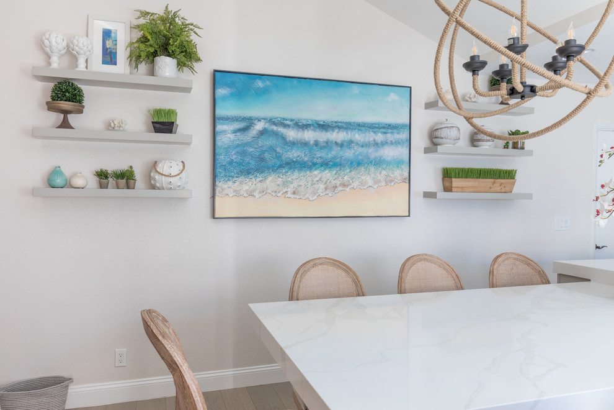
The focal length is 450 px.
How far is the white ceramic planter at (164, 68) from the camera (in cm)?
263.3
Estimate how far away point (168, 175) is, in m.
2.672
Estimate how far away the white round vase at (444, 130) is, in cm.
326.0
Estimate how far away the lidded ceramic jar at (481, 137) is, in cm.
339.6
